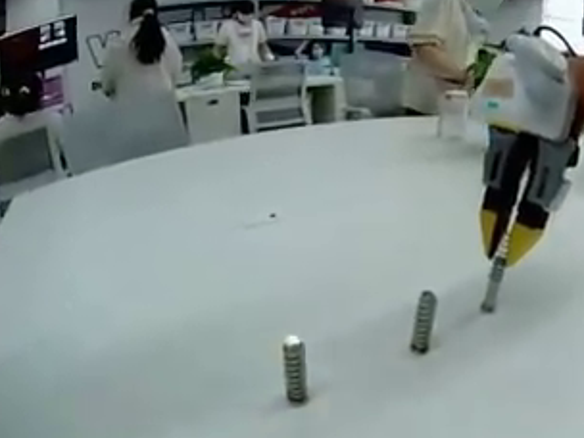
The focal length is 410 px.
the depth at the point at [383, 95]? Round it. 284 cm
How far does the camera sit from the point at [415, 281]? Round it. 43 cm
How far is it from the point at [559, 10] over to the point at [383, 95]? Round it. 444 cm
